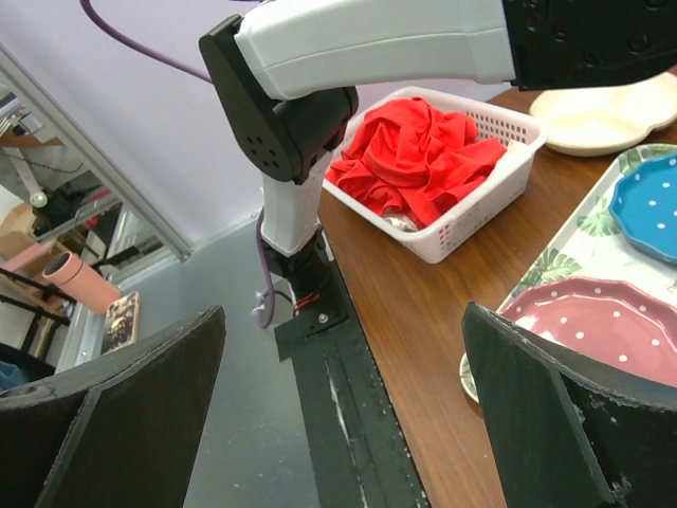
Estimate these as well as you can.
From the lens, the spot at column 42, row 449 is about 0.061 m away.
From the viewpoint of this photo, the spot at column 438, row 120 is 0.637 m away.
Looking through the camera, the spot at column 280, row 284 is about 0.704 m away.
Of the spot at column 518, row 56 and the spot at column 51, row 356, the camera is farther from the spot at column 51, row 356.
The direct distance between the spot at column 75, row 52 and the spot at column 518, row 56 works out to 0.708 m.
